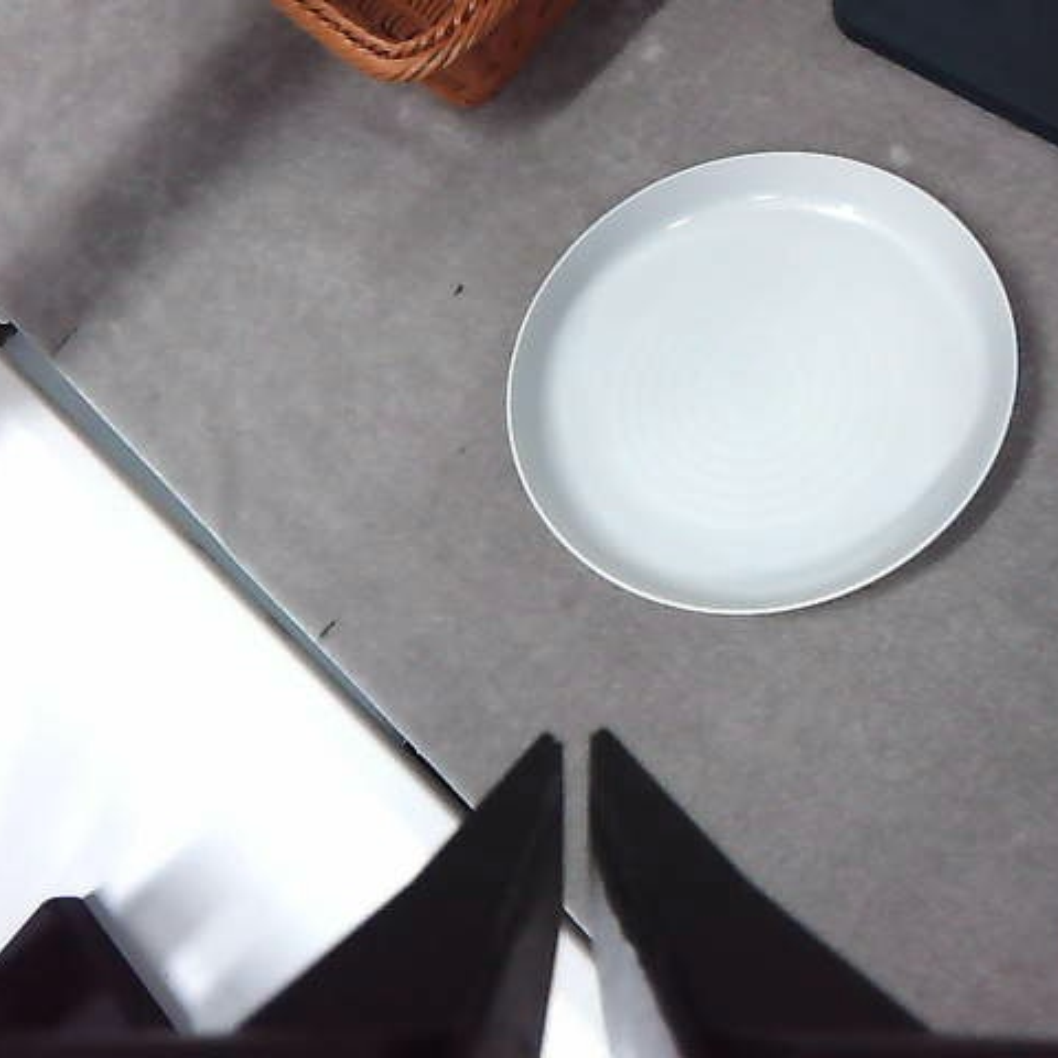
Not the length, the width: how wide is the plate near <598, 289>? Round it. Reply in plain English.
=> Somewhere near 0.19 meters.
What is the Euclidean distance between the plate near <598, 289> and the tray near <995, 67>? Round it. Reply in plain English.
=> Estimated: 0.17 meters.
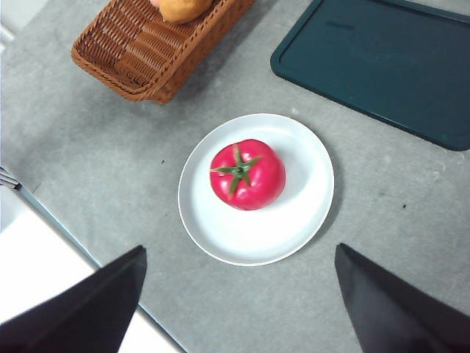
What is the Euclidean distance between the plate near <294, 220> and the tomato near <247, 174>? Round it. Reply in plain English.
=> Estimated: 0.08 meters.
